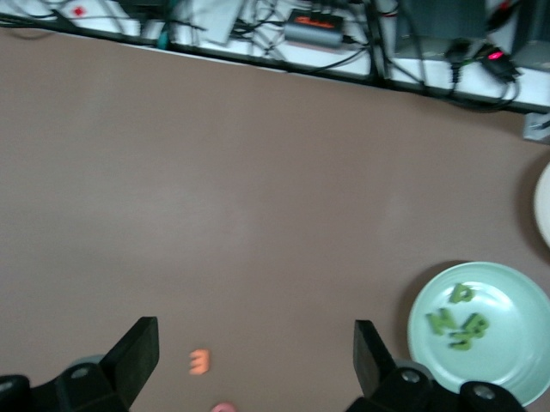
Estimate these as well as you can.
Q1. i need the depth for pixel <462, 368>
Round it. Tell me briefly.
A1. I'd estimate 46 cm.

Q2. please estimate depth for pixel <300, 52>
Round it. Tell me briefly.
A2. 54 cm.

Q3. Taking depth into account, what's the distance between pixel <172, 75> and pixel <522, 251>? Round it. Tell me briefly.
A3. Best guess: 61 cm.

